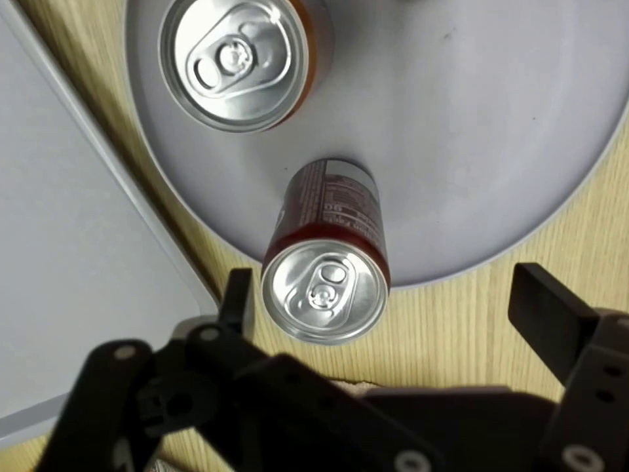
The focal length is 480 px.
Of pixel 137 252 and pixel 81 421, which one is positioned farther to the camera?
pixel 137 252

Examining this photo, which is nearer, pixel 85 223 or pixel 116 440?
pixel 116 440

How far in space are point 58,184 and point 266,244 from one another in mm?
141

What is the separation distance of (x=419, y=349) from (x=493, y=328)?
0.170 ft

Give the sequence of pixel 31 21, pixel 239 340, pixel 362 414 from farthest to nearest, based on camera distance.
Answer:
pixel 31 21 > pixel 239 340 > pixel 362 414

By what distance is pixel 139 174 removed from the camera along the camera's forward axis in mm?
301

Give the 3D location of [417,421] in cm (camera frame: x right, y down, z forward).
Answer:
(1.8, 3.3, 8.7)

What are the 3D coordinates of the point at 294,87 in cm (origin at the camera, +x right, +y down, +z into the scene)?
(-0.7, -5.3, 16.9)

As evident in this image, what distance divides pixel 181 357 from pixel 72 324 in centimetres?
28.7

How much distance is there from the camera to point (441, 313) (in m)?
0.33

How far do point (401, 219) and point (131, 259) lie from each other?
18.3cm

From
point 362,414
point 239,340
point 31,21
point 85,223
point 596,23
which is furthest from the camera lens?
point 85,223

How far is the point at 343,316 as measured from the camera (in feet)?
0.69

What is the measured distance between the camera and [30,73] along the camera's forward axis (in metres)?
0.27

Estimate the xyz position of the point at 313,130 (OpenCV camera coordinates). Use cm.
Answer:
(-0.1, -6.1, 27.8)

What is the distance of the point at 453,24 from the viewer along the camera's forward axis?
24.9 centimetres

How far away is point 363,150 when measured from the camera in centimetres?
28.1

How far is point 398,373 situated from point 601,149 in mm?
196

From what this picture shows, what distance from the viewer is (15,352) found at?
0.37 meters

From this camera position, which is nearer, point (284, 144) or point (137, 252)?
point (284, 144)

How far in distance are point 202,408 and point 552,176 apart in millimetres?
243

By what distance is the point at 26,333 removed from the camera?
360 mm

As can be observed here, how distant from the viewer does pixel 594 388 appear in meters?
0.09
